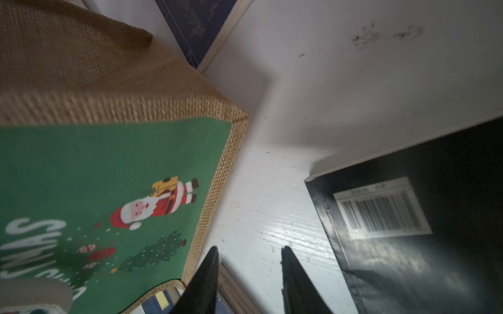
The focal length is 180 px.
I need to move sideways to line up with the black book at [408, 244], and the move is 86 millimeters to the right.
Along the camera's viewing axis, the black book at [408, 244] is 96 millimeters out.
